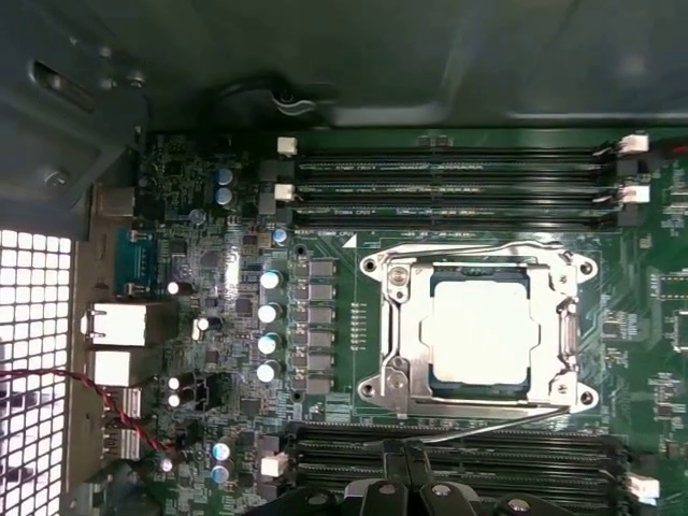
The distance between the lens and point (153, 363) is 7.6 inches.
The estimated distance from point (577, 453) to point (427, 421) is 2.5 inches.
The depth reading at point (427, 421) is 7.4 inches.
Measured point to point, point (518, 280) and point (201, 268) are 5.6 inches apart.
